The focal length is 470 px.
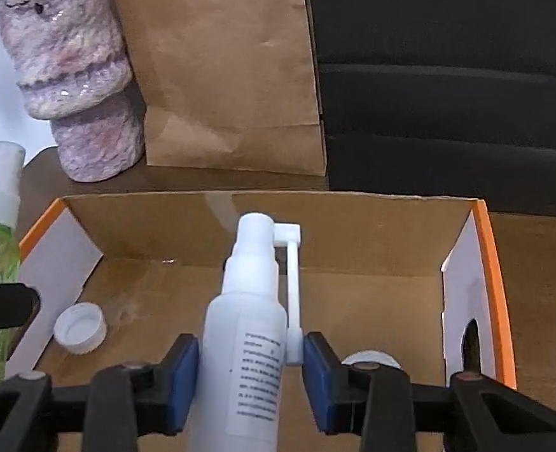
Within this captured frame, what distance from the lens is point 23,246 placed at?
32.3 centimetres

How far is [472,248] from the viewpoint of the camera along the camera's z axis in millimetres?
282

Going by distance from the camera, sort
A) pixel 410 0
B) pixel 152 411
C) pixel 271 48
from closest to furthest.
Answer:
pixel 152 411 < pixel 410 0 < pixel 271 48

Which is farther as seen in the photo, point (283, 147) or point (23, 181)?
point (23, 181)

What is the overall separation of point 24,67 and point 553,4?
0.48 meters

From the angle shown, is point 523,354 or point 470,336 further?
point 523,354

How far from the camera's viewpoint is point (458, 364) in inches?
10.11

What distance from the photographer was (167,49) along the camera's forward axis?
444mm

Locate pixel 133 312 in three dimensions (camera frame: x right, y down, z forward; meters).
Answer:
(-0.112, 0.068, 0.352)

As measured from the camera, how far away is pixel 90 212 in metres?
0.38

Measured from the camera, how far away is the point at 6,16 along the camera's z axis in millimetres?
379

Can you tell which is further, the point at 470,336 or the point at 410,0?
the point at 410,0

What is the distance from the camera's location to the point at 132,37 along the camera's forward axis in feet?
1.49

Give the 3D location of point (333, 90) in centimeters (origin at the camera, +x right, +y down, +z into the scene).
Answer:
(4.6, -10.9, 36.9)

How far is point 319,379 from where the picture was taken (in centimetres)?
10.7

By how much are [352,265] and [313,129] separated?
0.490ft

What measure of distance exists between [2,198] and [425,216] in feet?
0.84

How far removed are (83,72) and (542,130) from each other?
428mm

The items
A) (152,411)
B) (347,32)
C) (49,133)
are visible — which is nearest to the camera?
(152,411)

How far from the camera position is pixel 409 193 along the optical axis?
0.41 meters

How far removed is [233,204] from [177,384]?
245mm

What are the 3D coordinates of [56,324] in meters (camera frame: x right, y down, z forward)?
(-0.169, 0.076, 0.328)

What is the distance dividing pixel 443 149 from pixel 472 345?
0.598 ft
